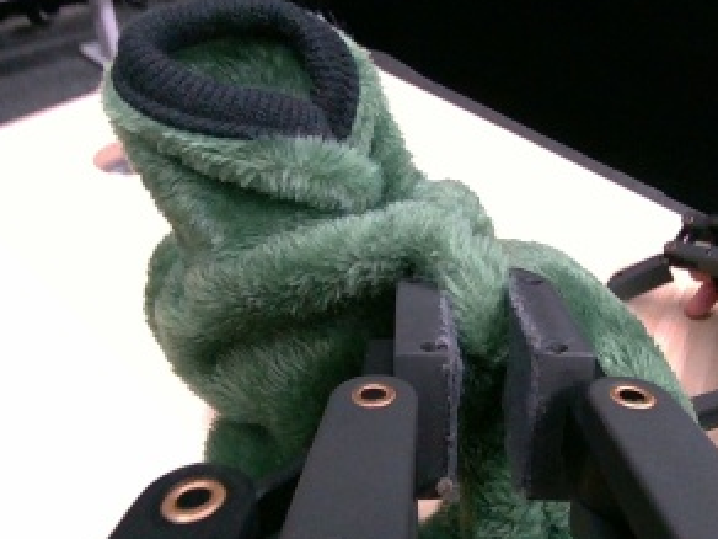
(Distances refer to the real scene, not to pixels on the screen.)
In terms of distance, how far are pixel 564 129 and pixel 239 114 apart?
930mm

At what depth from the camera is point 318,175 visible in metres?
0.098

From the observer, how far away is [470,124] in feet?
1.569

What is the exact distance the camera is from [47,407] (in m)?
0.270

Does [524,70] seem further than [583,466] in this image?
Yes

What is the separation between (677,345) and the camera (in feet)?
1.058

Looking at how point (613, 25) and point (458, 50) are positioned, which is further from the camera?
point (458, 50)

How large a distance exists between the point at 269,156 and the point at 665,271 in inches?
12.17

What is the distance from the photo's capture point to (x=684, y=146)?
28.80 inches

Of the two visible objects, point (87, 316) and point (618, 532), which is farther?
point (87, 316)

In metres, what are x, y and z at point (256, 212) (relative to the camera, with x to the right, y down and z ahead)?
(-0.018, -0.010, 0.100)

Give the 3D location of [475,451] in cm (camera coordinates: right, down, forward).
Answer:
(2.1, 3.3, 9.5)

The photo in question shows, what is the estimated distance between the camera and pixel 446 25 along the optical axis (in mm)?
1080

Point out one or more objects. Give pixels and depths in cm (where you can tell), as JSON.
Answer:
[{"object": "green garment", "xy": [308, 264], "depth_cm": 9.5}, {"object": "dark cuff", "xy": [234, 57]}]

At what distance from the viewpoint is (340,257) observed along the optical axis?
94 millimetres

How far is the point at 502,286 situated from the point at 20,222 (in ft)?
1.143

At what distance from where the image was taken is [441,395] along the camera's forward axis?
77 mm

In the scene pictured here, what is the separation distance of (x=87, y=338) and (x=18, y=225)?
0.343ft
